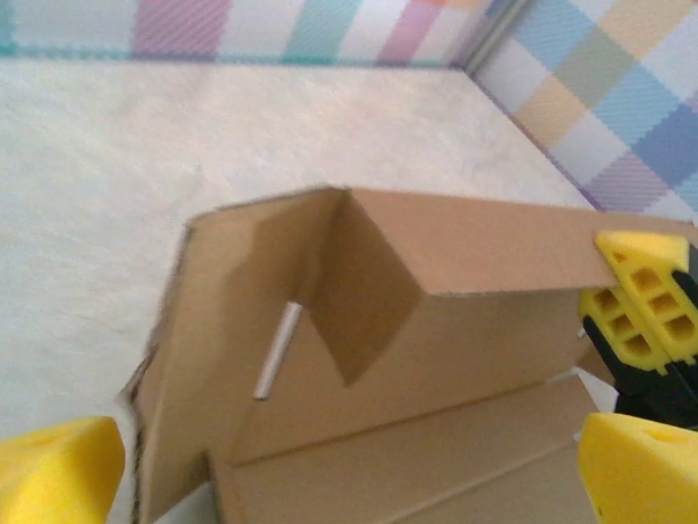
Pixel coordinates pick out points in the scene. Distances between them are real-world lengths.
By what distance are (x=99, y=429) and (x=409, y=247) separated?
90mm

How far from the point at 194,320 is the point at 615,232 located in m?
0.194

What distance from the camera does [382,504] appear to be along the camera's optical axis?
9.82 inches

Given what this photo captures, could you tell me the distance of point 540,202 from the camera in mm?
605

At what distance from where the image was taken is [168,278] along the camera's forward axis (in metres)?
0.273

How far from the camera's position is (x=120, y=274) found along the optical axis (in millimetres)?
259

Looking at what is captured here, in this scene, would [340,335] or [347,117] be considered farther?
[347,117]

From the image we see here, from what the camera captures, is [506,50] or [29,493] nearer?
[29,493]

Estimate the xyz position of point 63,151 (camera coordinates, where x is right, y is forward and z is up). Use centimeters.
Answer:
(-18.4, 29.0, 7.1)

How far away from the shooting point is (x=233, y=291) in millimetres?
136

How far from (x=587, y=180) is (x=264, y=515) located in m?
0.742

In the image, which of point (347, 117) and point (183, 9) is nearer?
point (183, 9)

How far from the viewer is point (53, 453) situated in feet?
0.239

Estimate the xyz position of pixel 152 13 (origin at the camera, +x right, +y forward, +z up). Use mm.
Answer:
(-166, 383, 210)

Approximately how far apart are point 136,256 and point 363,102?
34.6 centimetres

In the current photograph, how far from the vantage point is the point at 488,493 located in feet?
0.943

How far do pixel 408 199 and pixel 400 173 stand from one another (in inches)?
13.00

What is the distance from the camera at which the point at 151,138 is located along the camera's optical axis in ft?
1.094

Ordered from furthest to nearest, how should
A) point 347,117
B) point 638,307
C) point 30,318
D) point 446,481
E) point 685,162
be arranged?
1. point 685,162
2. point 347,117
3. point 446,481
4. point 30,318
5. point 638,307

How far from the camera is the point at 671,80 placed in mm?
652

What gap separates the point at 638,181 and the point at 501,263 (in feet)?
2.284

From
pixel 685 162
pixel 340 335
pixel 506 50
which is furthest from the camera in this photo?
pixel 506 50

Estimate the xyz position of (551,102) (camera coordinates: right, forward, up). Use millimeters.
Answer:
(338, 762, 267)
